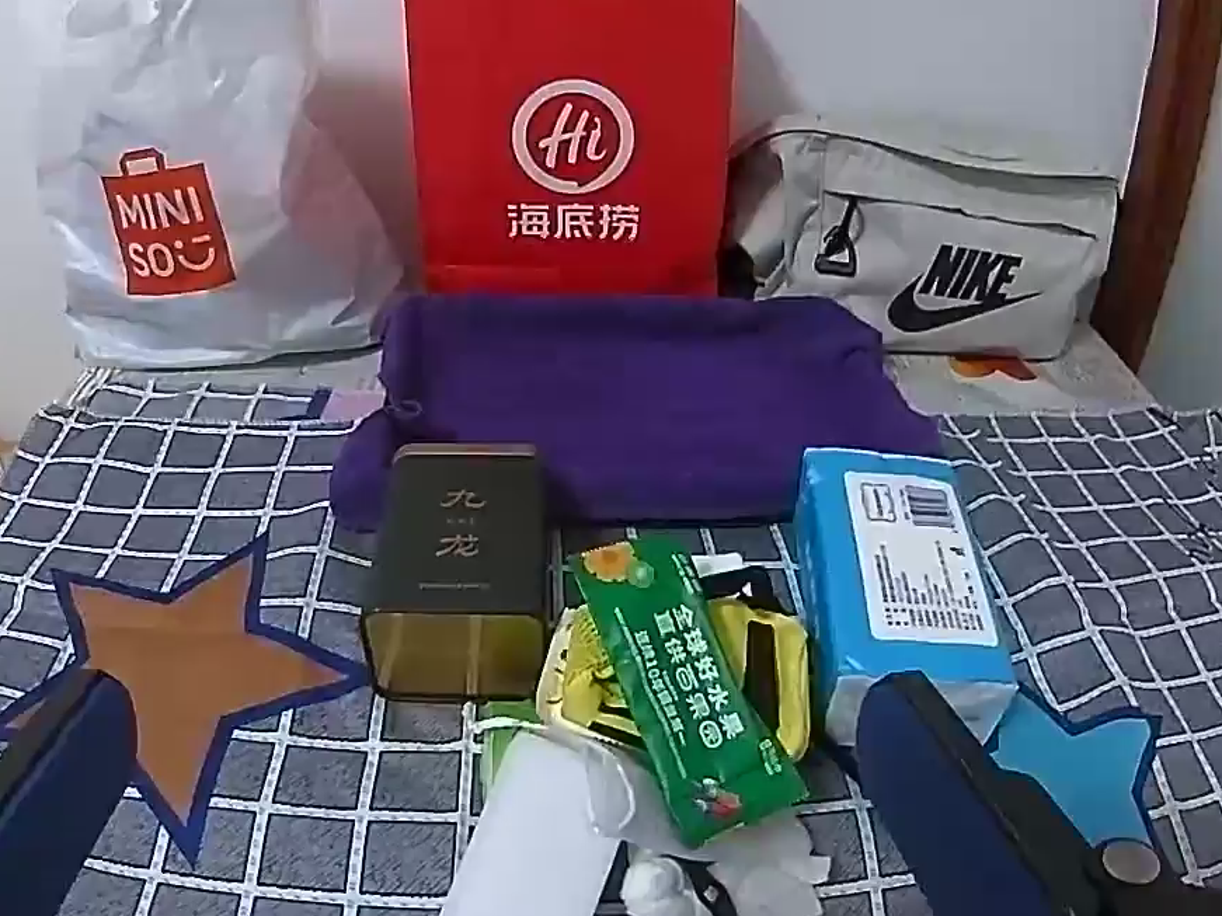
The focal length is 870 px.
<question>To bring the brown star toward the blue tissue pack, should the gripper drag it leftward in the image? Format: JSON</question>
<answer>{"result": "no"}</answer>
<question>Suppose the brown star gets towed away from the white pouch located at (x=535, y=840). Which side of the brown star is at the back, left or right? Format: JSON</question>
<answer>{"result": "right"}</answer>
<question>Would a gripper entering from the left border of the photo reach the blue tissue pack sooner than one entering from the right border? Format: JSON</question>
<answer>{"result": "no"}</answer>
